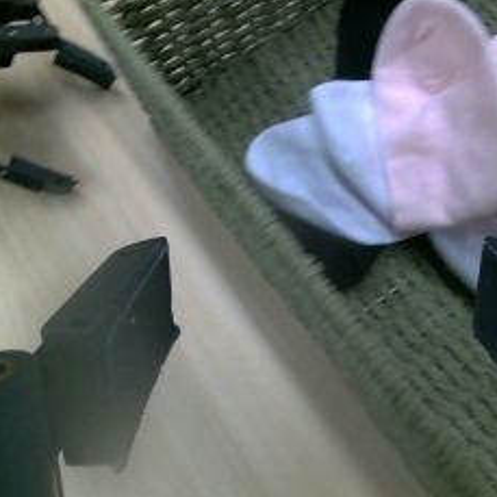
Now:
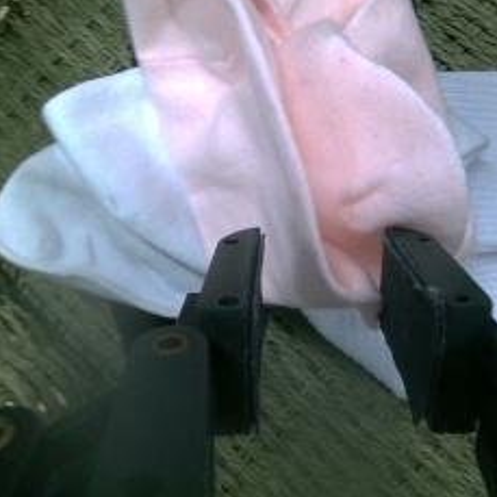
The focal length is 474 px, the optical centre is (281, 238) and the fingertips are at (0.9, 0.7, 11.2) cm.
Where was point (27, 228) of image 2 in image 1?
[265, 167]
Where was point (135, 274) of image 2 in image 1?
[329, 210]
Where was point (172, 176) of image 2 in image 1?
[376, 147]
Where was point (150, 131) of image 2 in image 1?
[367, 118]
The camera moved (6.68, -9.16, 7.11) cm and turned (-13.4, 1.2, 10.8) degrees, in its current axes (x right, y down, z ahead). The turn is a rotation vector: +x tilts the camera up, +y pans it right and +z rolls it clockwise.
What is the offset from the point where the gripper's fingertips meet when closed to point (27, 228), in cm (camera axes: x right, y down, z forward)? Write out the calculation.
Same point in image 1: (265, 167)
Lens distortion: small
Corrected for the turn = (265, 167) rotated by (13.4, -1.2, -10.8) degrees = (229, 53)
Parallax in x = 229 - 27 = 202 px
Pixels from centre = 229 - 281 = -52 px
Depth = (focal length × move right - pixels from centre × move ahead) / parallax = (474 × 6.68 - (-52) × 7.11) / 202 = (3166.32 - (-369.72)) / 202 = 3536.04 / 202 = 17.5 cm
Right of the camera = (x - centre x) × depth / focal length = (27 - 281) × 17.5 / 474 = -9.4 cm
Down from the camera = (y - centre y) × depth / focal length = (228 - 238) × 17.5 / 474 = -0.4 cm
Offset = (right, down, depth) - fingertips = (-9.4, -0.4, 17.5) - (0.9, 0.7, 11.2) = (-10.3, -1.1, 6.3) cm
If I closed now, would that point be between the fingertips? no
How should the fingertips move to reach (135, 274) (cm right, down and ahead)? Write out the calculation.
Same point in image 1: (329, 210)
Lens distortion: small
Corrected for the turn = (329, 210) rotated by (13.4, -1.2, -10.8) degrees = (304, 88)
Parallax in y = 88 - 274 = -186 px
Pixels from centre = 88 - 238 = -150 px
Depth = (focal length × move down - pixels from centre × move ahead) / parallax = (474 × (-9.16) - (-150) × 7.11) / (-186) = (-4341.84 - (-1066.5)) / (-186) = -3275.34 / (-186) = 17.6 cm
Right of the camera = (x - centre x) × depth / focal length = (135 - 281) × 17.6 / 474 = -5.4 cm
Down from the camera = (y - centre y) × depth / focal length = (274 - 238) × 17.6 / 474 = 1.3 cm
Offset = (right, down, depth) - fingertips = (-5.4, 1.3, 17.6) - (0.9, 0.7, 11.2) = (-6.3, 0.6, 6.4) cm
If I closed now, would that point be between the fingertips? no
